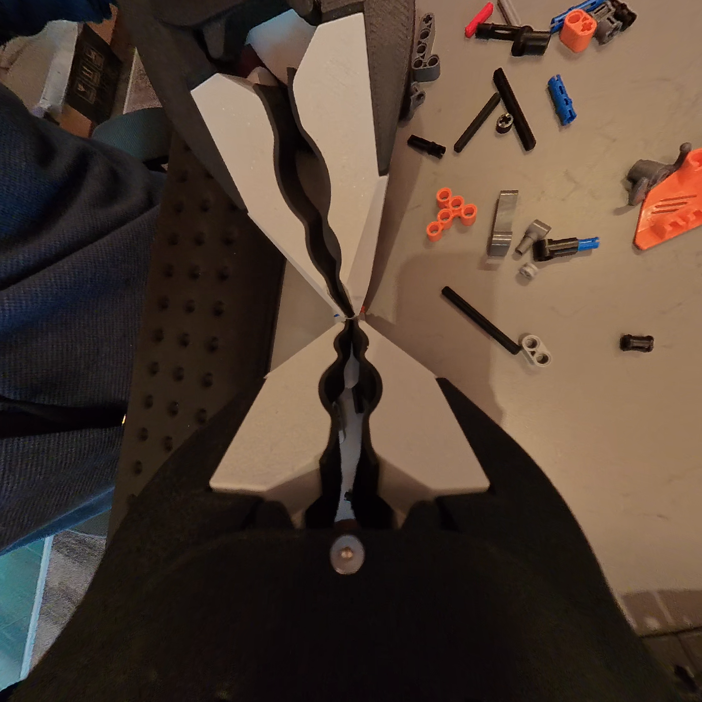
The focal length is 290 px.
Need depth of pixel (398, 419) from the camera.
approx. 3.2 in

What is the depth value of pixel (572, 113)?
approx. 5.4 in

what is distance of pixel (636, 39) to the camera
approx. 5.3 in

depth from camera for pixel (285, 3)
approx. 3.6 in

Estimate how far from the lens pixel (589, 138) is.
approx. 5.4 in

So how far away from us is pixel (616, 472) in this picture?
approx. 4.9 in

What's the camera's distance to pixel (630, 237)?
approx. 5.1 in

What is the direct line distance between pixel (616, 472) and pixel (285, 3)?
approx. 8.3 in

